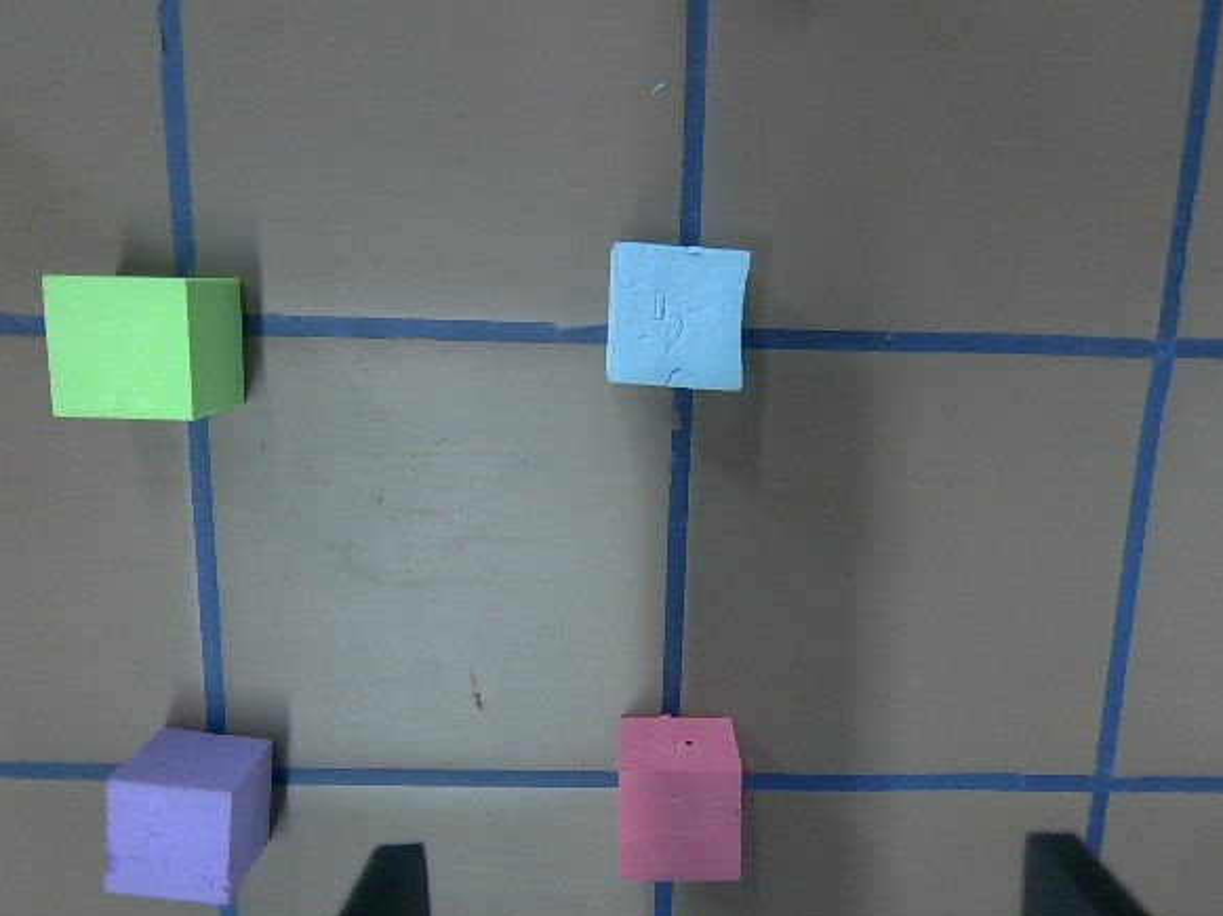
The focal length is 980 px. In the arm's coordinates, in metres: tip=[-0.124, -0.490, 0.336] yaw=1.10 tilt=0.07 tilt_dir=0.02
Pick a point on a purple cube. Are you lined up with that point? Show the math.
Purple cube: pixel (186, 801)
Going straight down, the gripper lands at: (651, 507)
Offset right in the picture: about -0.223 m
Offset up in the picture: about -0.126 m
Picture right, in the arm's axes = (cos(yaw), sin(yaw)) = (cos(1.10), sin(1.10)) = (0.454, 0.891)
Picture up, in the arm's axes = (-sin(yaw), cos(yaw)) = (-0.891, 0.454)
Move = offset right * picture right + offset up * picture up = -0.223 * (0.454, 0.891) + (-0.126) * (-0.891, 0.454) = (0.011, -0.256) m
Goal = tip + move = (-0.124, -0.490) + (0.011, -0.256) = (-0.113, -0.746) m
Distance to move = sqrt(0.011^2 + (-0.256)^2) = 0.256 m
Lined up (within 0.02 m)? 0.256 >= 0.02, so no
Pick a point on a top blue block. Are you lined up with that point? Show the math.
Top blue block: pixel (676, 295)
Going straight down, the gripper lands at: (651, 507)
Offset right in the picture: about 0.011 m
Offset up in the picture: about 0.102 m
Picture right, in the arm's axes = (cos(yaw), sin(yaw)) = (cos(1.10), sin(1.10)) = (0.454, 0.891)
Picture up, in the arm's axes = (-sin(yaw), cos(yaw)) = (-0.891, 0.454)
Move = offset right * picture right + offset up * picture up = 0.011 * (0.454, 0.891) + 0.102 * (-0.891, 0.454) = (-0.086, 0.056) m
Goal = tip + move = (-0.124, -0.490) + (-0.086, 0.056) = (-0.210, -0.434) m
Distance to move = sqrt((-0.086)^2 + 0.056^2) = 0.103 m
Lined up (within 0.02 m)? 0.103 >= 0.02, so no
